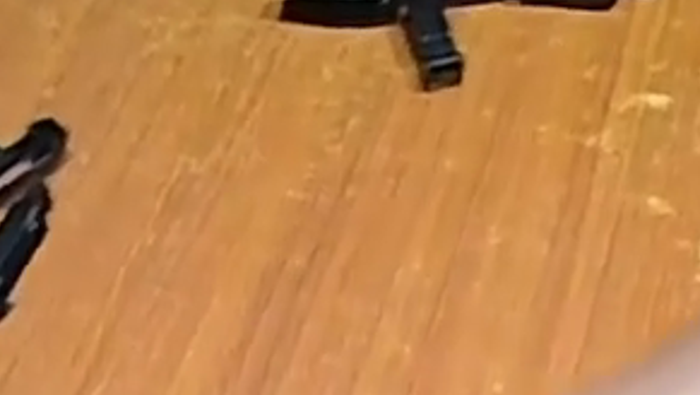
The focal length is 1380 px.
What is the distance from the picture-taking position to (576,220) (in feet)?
1.632

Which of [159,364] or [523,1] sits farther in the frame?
[523,1]

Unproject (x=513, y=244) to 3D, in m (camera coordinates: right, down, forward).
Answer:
(0.058, 0.017, 0.491)

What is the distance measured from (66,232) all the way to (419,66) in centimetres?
15.2

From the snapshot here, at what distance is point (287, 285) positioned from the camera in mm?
488

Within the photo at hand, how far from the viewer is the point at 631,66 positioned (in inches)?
21.57

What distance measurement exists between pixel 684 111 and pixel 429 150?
98 millimetres

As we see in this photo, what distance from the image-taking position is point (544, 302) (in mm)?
475

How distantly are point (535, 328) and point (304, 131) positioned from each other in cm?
12.7

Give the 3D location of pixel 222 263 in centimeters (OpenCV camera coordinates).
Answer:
(-4.6, 2.4, 49.4)

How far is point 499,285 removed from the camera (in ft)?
1.574

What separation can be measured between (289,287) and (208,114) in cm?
9.2

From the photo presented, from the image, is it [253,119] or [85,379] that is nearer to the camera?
[85,379]

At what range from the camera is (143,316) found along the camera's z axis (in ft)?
1.593

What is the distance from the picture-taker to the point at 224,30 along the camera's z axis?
57.9 centimetres

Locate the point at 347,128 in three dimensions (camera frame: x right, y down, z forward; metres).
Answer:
(-0.001, -0.026, 0.535)

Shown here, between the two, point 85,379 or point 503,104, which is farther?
point 503,104

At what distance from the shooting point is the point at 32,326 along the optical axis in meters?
0.486

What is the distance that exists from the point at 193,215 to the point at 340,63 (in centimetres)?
9.3

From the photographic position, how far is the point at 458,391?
454mm

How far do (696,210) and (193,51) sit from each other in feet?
0.697
